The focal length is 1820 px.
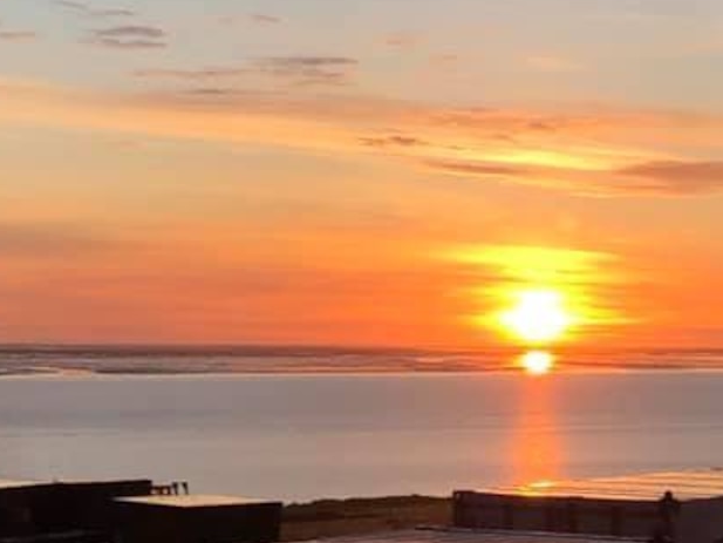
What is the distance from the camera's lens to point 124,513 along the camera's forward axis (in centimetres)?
2874

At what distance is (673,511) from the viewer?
2156 cm

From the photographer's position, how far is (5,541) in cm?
2956

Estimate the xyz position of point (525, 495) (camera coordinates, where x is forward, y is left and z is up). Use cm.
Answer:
(2306, -208, -285)

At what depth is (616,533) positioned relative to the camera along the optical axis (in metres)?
21.8

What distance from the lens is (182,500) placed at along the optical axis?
96.3ft

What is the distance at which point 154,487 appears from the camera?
3611 centimetres

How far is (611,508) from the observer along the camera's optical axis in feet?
71.5

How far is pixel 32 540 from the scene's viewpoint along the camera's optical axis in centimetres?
2949

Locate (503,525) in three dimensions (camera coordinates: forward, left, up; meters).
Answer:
(22.98, -1.79, -3.22)

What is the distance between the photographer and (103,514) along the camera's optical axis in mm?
30588
